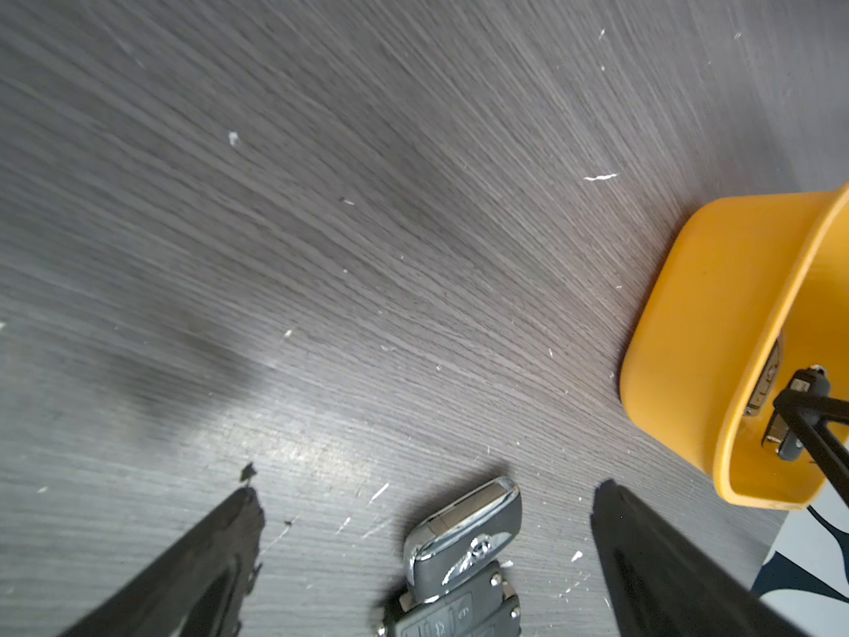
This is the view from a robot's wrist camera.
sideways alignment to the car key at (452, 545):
right by 13 mm
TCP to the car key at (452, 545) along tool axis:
36 mm
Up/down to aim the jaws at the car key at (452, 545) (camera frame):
down
